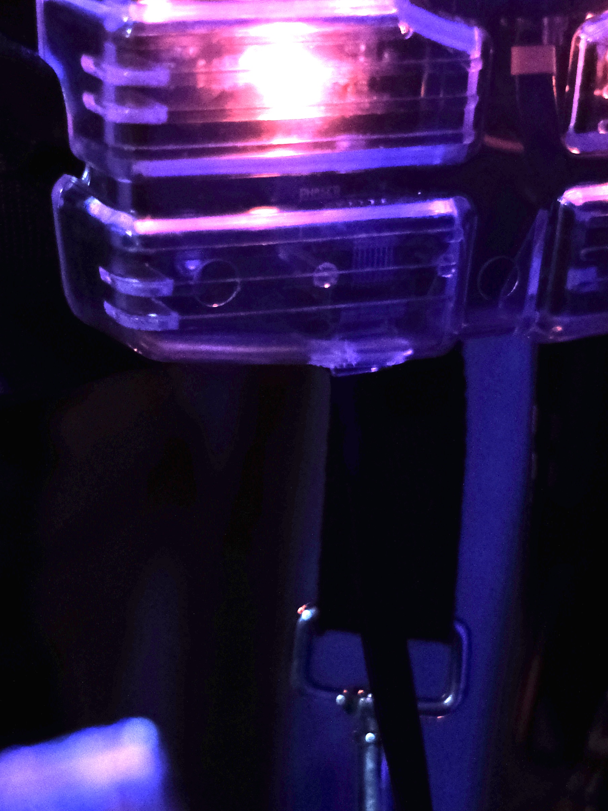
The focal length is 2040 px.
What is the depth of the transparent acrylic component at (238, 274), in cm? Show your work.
Opposite edges: (61, 266), (465, 287)
Physical size ~ 7.2 cm
Size in pixels = sqrt((465 - 61)**2 + (287 - 266)**2) = 405 px
Distance from the camera = focal length * physical size / size in pixels = 2040 * 7.2 / 405 = 36.3 cm
